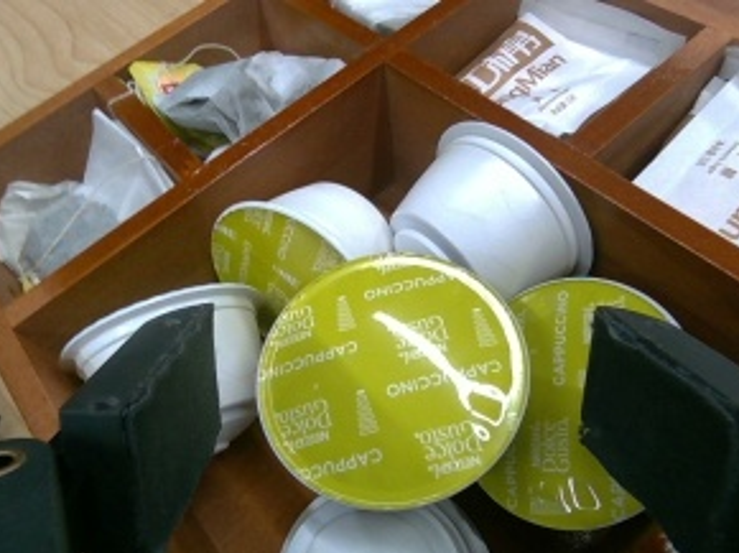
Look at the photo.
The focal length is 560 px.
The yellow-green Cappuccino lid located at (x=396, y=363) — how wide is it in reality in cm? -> About 5.2 cm
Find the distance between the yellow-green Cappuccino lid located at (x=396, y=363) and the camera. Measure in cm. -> About 10.6 cm
